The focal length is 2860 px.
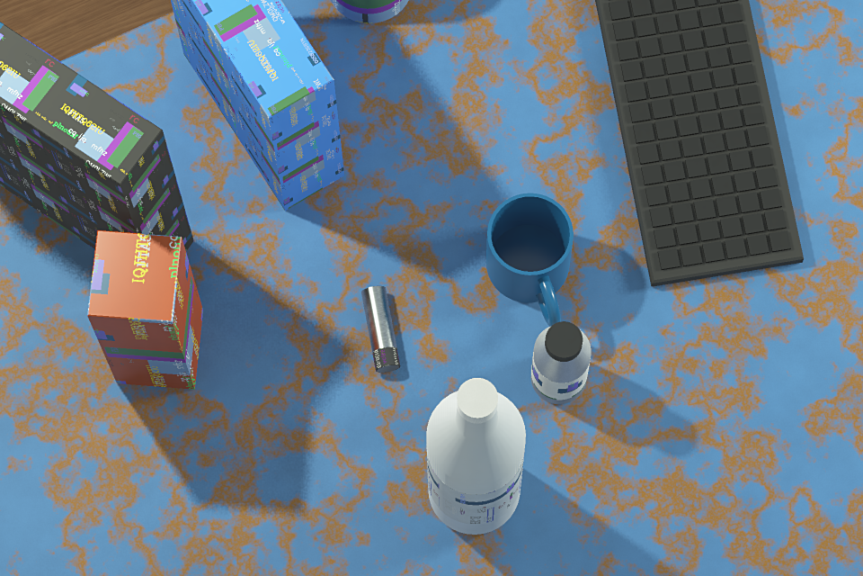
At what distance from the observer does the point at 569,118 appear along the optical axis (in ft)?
8.07

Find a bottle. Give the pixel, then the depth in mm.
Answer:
(475,458), 2154 mm

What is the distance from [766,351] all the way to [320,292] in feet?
1.24

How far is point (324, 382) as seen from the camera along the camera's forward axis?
2.40 meters

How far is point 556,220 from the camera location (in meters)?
2.39

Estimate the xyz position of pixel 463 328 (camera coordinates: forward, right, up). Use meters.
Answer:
(2.408, 0.027, -0.034)

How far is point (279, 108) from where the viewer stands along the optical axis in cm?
222.0

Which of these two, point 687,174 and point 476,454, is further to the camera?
point 687,174

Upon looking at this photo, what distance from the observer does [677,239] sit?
7.920 ft

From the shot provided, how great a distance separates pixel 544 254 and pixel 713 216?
14.6 cm

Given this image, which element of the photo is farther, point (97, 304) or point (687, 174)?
point (687, 174)

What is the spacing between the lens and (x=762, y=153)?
2.43 metres

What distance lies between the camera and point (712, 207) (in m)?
2.42

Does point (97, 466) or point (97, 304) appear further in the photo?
point (97, 466)

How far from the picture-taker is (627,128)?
2.44 metres

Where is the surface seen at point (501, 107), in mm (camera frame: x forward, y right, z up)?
(2464, 60, 155)

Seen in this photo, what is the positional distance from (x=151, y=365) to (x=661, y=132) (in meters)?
0.48

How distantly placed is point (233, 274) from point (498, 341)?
231 mm
